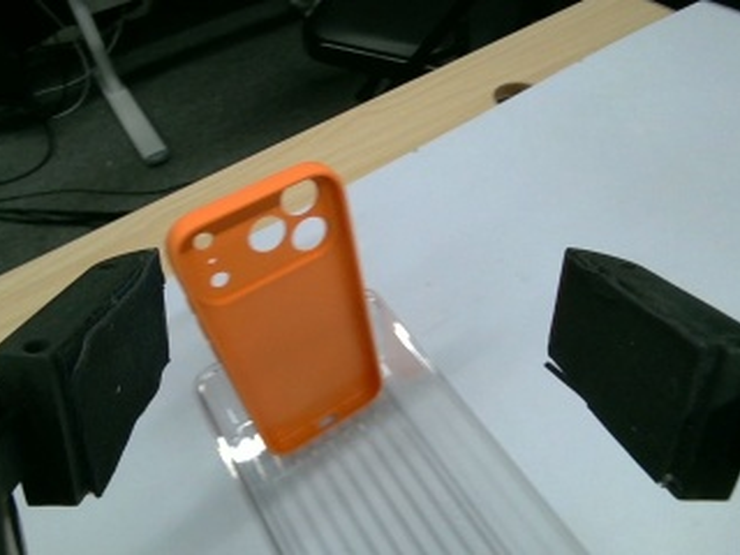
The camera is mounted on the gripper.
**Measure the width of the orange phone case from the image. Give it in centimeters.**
7.3 cm

